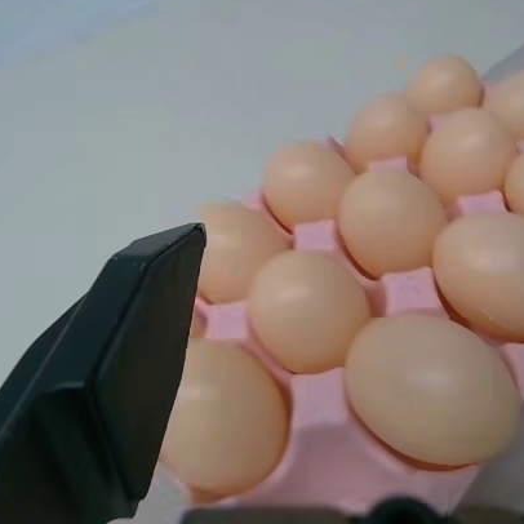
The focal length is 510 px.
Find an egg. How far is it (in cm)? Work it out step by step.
Location: (429, 387)
Edges: (350, 349), (514, 431)
Size in the image = √((514 - 350)² + (431 - 349)²) = 183 px
True size ≈ 4.9 cm
Depth = focal length · true size / size in the image = 510 · 4.9 / 183 = 13.7 cm
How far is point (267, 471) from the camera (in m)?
0.148
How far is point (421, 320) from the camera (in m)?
0.152
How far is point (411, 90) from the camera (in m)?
0.262
